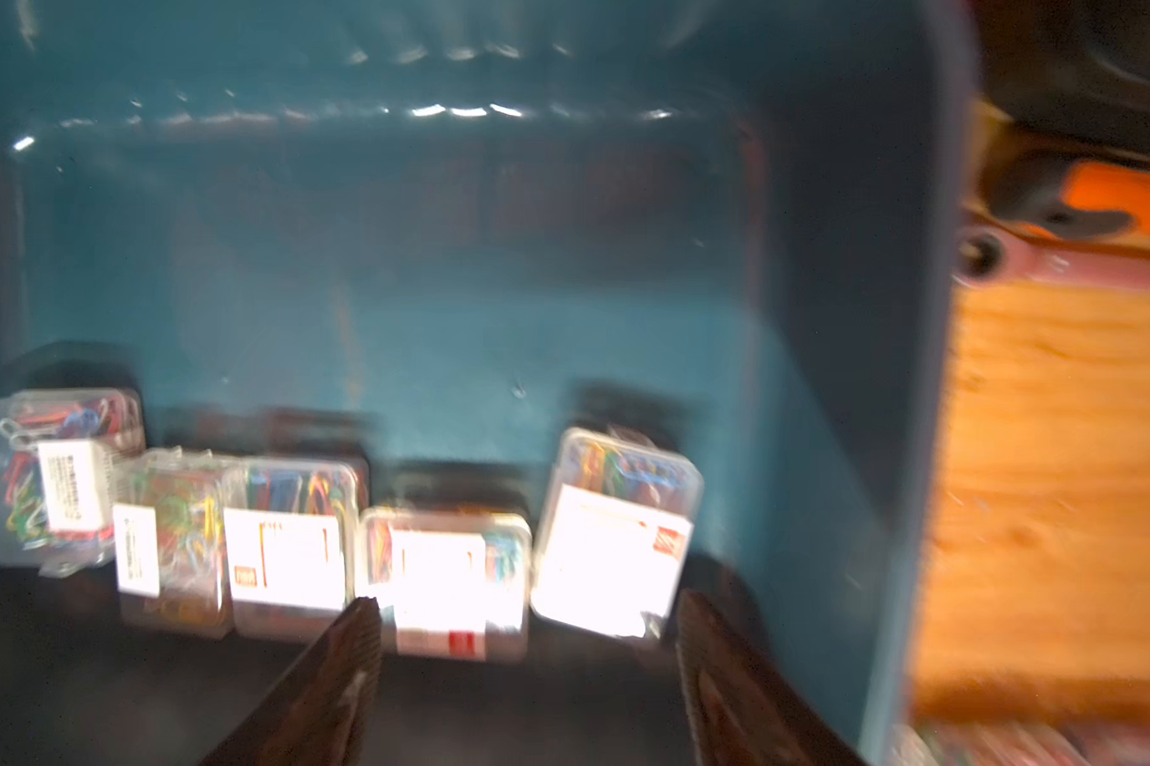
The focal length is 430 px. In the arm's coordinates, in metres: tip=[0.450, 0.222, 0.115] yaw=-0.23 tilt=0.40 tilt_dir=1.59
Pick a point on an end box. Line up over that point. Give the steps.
End box: at (615, 531)
Where the gripper would land: (553, 501)
Error right in the picture ≈ 0.024 m
Error up in the picture ≈ -0.010 m
Picture right, in the arm's axes = (cos(yaw), sin(yaw)) = (cos(-0.23), sin(-0.23)) = (0.974, -0.228)
Picture up, in the arm's axes = (-sin(yaw), cos(yaw)) = (0.228, 0.974)
Move = error right × picture right + error up × picture up = 0.024 × (0.974, -0.228) + (-0.010) × (0.228, 0.974) = (0.021, -0.015) m
Goal = tip + move = (0.450, 0.222) + (0.021, -0.015) = (0.471, 0.207) m
Distance to move = √(0.021² + (-0.015)²) = 0.026 m
Lined up before the move (within 0.02 m)? 0.026 ≥ 0.02, so no
